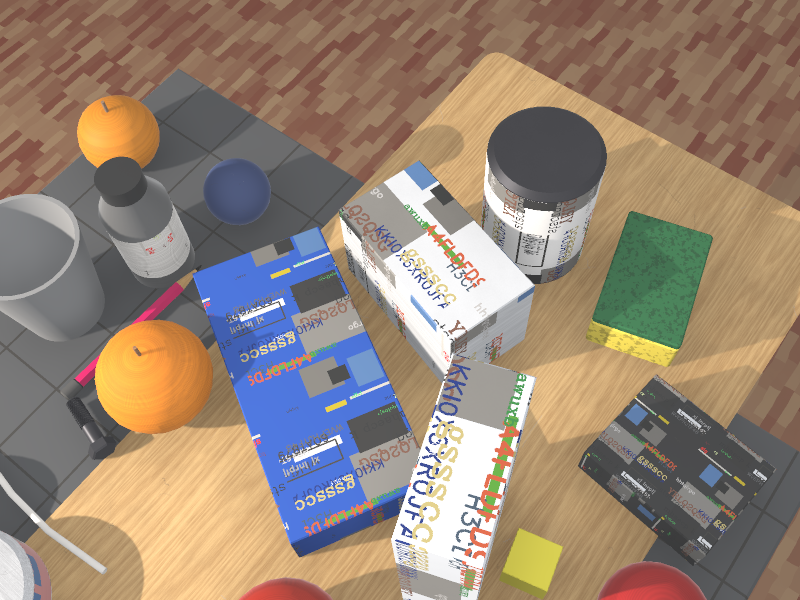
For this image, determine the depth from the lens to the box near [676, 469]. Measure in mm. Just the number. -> 528
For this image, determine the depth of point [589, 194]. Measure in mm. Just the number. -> 539
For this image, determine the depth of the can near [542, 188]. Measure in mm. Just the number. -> 530
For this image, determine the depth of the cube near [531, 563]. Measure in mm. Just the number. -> 508
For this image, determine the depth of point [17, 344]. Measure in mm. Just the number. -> 619
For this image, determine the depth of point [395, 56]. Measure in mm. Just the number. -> 1762
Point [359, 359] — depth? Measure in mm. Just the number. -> 560
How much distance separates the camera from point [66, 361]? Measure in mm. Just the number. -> 612
